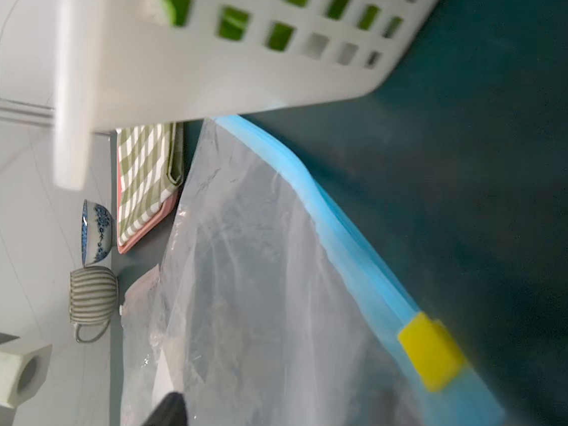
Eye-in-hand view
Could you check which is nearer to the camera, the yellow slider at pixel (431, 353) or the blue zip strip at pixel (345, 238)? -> The closer one is the yellow slider.
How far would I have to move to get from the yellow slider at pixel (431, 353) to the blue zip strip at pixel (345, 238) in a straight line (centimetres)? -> Estimated: 5.0 centimetres.
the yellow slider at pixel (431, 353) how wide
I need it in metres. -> It's about 0.015 metres across.
